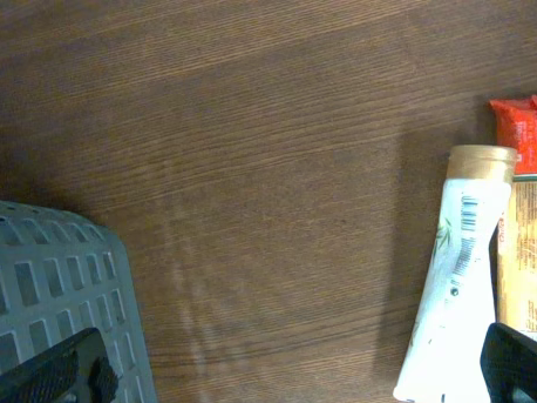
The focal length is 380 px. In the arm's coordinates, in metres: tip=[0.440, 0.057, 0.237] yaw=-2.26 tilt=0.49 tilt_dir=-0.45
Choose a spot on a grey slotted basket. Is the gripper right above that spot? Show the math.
Grey slotted basket: at (26, 275)
Going straight down, the gripper lands at: (331, 256)
Gap right in the picture ≈ -0.171 m
Gap up in the picture ≈ -0.003 m
Picture right, in the arm's axes = (cos(yaw), sin(yaw)) = (cos(-2.26), sin(-2.26)) = (-0.636, -0.772)
Picture up, in the arm's axes = (-sin(yaw), cos(yaw)) = (0.772, -0.636)
Move = gap right · picture right + gap up · picture up = -0.171 · (-0.636, -0.772) + (-0.003) · (0.772, -0.636) = (0.106, 0.134) m
New position = tip + move = (0.440, 0.057) + (0.106, 0.134) = (0.546, 0.191) m
Distance to move = √(0.106² + 0.134²) = 0.171 m
Lined up (within 0.02 m)? 0.171 ≥ 0.02, so no
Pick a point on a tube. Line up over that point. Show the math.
Tube: at (440, 382)
Going straight down, the gripper lands at: (331, 256)
Gap right in the picture ≈ 0.091 m
Gap up in the picture ≈ -0.099 m
Picture right, in the arm's axes = (cos(yaw), sin(yaw)) = (cos(-2.26), sin(-2.26)) = (-0.636, -0.772)
Picture up, in the arm's axes = (-sin(yaw), cos(yaw)) = (0.772, -0.636)
Move = gap right · picture right + gap up · picture up = 0.091 · (-0.636, -0.772) + (-0.099) · (0.772, -0.636) = (-0.134, -0.007) m
New position = tip + move = (0.440, 0.057) + (-0.134, -0.007) = (0.306, 0.050) m
Distance to move = √((-0.134)² + (-0.007)²) = 0.134 m
Lined up to begin with (within 0.02 m)? 0.134 ≥ 0.02, so no
